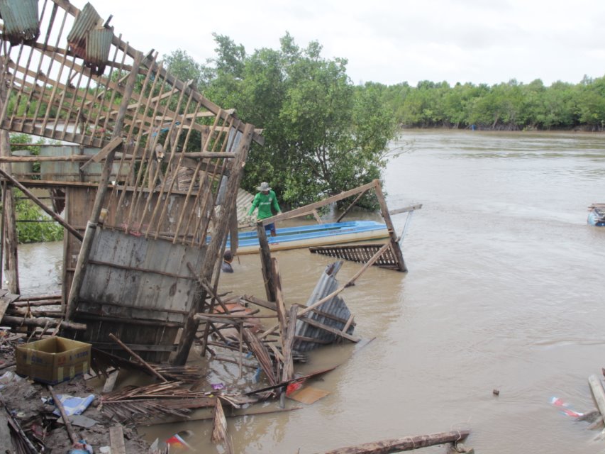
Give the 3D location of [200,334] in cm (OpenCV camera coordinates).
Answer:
(-140, 147, 709)

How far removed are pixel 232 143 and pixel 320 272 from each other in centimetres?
586

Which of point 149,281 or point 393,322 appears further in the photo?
point 393,322

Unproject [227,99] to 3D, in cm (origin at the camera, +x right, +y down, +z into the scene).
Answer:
(-224, -379, 1542)

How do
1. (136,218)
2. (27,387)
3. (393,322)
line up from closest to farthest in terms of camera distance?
(27,387), (136,218), (393,322)

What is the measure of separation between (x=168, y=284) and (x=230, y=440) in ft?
5.81

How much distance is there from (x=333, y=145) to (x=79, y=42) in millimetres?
12409

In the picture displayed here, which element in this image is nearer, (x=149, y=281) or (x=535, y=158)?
(x=149, y=281)

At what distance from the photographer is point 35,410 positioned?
4061mm

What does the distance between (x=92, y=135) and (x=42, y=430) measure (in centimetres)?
276

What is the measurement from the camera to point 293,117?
50.2ft

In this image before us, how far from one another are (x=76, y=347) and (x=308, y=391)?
274cm

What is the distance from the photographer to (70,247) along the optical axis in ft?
19.8

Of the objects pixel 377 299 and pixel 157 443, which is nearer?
pixel 157 443

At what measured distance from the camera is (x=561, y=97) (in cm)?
5843

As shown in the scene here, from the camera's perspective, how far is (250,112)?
52.0 feet

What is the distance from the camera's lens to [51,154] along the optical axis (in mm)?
9075

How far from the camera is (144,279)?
5503 millimetres

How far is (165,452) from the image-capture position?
178 inches

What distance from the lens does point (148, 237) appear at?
542 centimetres

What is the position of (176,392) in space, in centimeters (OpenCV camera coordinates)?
(-129, 171, 533)

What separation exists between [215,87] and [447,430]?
13343mm

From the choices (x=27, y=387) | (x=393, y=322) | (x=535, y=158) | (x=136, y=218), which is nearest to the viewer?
(x=27, y=387)
